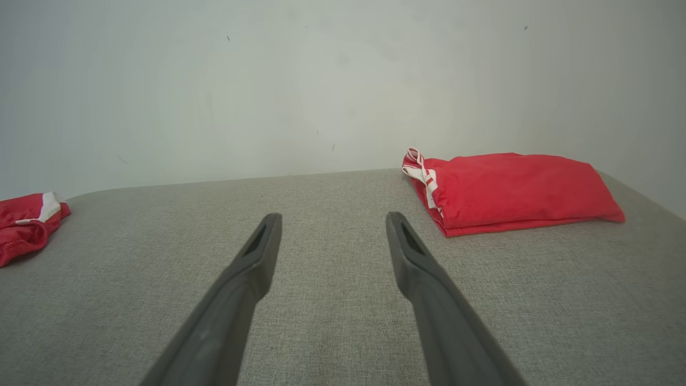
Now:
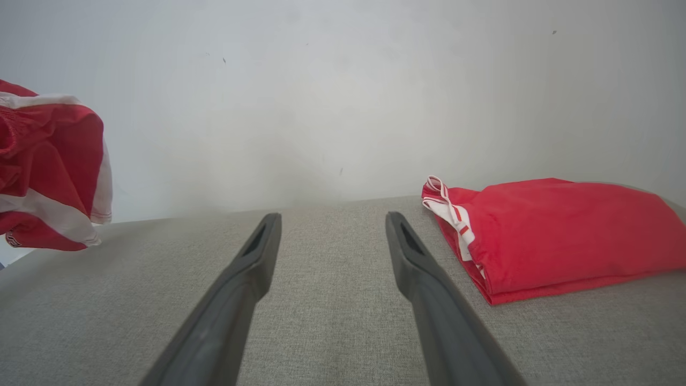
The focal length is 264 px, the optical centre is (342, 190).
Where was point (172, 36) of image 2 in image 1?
[179, 14]
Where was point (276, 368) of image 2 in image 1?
[281, 276]
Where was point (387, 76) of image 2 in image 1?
[377, 61]
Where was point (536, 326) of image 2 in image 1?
[478, 250]
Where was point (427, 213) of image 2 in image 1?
[405, 178]
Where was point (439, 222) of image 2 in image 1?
[414, 182]
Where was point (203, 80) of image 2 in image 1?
[207, 57]
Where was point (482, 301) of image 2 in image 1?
[440, 234]
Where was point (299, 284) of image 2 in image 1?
[297, 225]
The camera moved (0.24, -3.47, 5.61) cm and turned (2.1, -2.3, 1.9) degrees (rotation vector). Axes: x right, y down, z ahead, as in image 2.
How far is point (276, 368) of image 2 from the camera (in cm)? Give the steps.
Same point in image 1: (281, 276)
Lens distortion: small
Without the rotation = (281, 276) rotated by (-2.1, 2.3, -1.9) degrees = (294, 288)
Disparity in y = 288 - 368 = -80 px
Pixels from centre = 288 - 190 = 98 px
Depth = (focal length × move down - pixels from centre × move ahead) / disparity = (264 × (-3.47) - 98 × 5.61) / (-80) = (-916.08 - 549.78) / (-80) = -1465.86 / (-80) = 18.3 cm
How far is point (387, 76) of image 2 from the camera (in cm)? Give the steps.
Same point in image 1: (377, 61)
Lens distortion: small
Without the rotation = (377, 61) rotated by (-2.1, 2.3, -1.9) degrees = (383, 71)
Disparity in y = 71 - 76 = -5 px, too small to triangulate
Depth ≈ 45.1 cm
